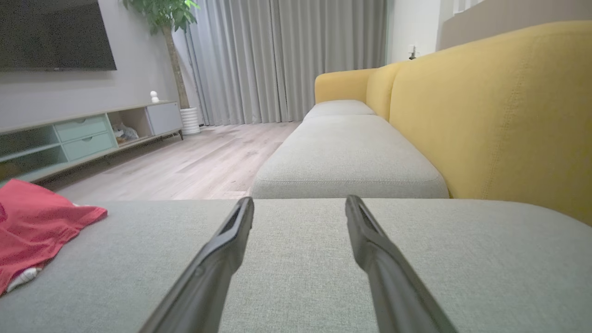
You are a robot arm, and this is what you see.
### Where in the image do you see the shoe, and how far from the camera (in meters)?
Shoe not found.

### Can you tell me which is farther away, the surface at [347, 152] or the low TV cabinet at pixel [83, 134]?
The low TV cabinet at pixel [83, 134].

